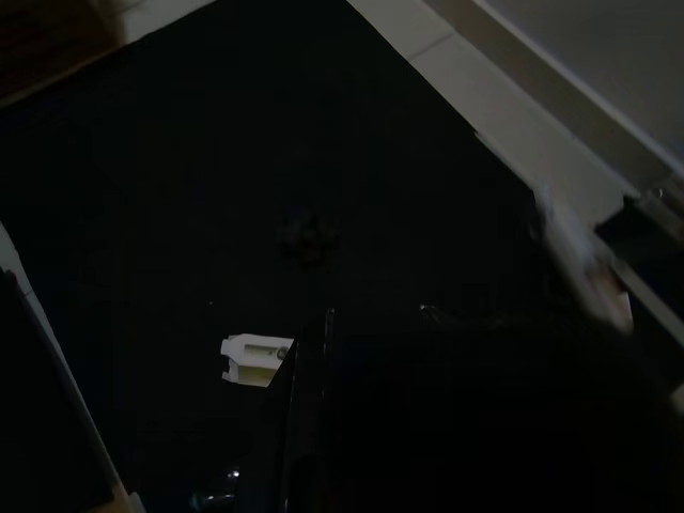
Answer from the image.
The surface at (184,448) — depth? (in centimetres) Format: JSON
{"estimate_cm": 69.2}
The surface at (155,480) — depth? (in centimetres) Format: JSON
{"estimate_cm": 67.8}
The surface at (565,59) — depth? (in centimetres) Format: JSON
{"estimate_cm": 80.3}
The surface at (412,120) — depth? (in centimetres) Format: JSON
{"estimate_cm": 89.2}
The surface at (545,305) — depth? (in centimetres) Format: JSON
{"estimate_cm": 74.6}
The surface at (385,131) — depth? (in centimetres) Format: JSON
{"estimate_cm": 88.3}
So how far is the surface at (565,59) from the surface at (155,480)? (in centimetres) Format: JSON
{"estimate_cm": 101.1}
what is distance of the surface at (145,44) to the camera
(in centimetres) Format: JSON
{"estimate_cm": 98.2}
